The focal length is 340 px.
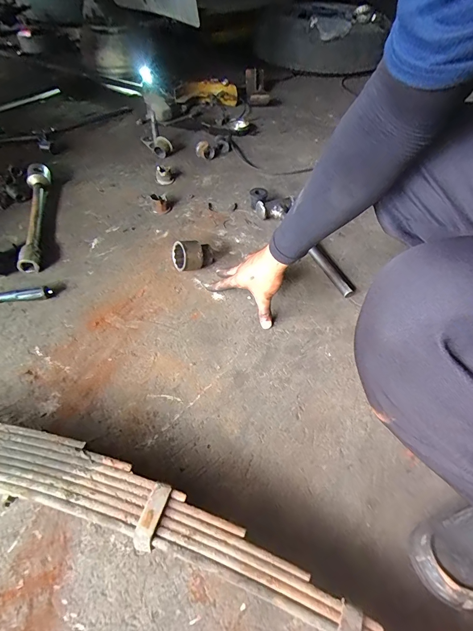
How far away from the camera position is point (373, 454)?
50.9 centimetres

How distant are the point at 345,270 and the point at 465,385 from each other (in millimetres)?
635

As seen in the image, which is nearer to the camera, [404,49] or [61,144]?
[404,49]

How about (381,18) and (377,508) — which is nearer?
(377,508)

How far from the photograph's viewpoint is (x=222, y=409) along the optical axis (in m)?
0.543

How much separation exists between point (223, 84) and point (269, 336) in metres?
1.374

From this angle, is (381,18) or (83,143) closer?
(83,143)

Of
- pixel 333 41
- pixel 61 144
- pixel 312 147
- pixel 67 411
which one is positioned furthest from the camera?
pixel 333 41

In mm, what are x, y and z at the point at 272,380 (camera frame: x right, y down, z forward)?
(63, 112, 581)

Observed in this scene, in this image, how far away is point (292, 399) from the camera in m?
0.561

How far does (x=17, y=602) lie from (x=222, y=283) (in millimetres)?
532

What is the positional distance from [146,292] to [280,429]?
384 mm

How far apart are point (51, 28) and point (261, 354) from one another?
215.8 centimetres

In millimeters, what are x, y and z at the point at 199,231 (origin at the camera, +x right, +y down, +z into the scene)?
(-92, -211, 847)

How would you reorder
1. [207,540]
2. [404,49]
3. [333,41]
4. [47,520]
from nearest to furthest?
[404,49]
[207,540]
[47,520]
[333,41]

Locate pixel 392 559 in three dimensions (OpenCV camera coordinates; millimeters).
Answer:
(196, 306, 425)

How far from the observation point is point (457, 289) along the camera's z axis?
188 millimetres

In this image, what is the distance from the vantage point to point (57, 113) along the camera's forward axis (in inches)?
52.10

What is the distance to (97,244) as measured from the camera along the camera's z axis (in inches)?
30.94

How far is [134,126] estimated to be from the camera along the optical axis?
1.244 meters

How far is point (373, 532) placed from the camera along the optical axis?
1.448 feet

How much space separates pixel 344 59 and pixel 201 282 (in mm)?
1681

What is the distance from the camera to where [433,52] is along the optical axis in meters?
0.278
